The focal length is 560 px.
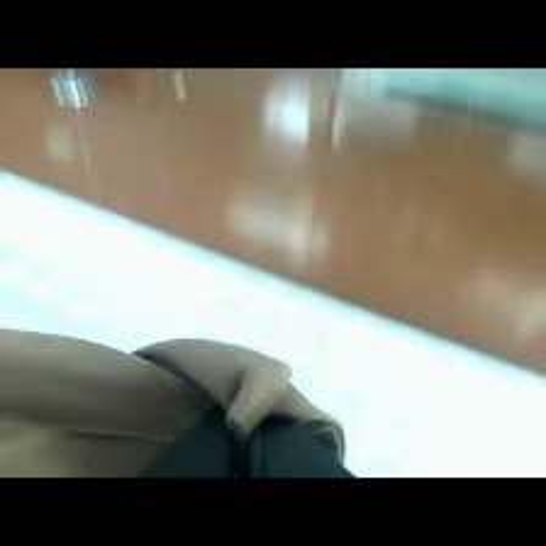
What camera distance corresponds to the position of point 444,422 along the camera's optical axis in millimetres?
731

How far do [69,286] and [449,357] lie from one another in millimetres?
585

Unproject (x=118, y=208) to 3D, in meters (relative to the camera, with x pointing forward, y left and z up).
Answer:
(0.997, 0.212, 0.170)

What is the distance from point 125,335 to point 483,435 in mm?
508

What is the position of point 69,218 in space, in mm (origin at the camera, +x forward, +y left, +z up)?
(988, 296, 151)

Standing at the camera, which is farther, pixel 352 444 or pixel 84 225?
pixel 84 225

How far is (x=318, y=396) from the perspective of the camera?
75.9cm

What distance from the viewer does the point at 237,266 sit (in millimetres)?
917

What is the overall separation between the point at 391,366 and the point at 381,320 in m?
0.085

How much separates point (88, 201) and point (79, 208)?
0.087 feet

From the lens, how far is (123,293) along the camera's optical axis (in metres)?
0.876

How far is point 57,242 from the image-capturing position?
94.8cm

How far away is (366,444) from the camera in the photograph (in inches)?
28.13

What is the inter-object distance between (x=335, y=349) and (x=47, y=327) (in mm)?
426

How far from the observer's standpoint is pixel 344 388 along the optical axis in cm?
76.5

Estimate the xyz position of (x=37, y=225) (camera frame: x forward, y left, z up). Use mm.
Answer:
(976, 348, 136)

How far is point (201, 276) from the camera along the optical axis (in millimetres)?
902

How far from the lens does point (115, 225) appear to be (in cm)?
98.0

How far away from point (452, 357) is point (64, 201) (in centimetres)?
71.0
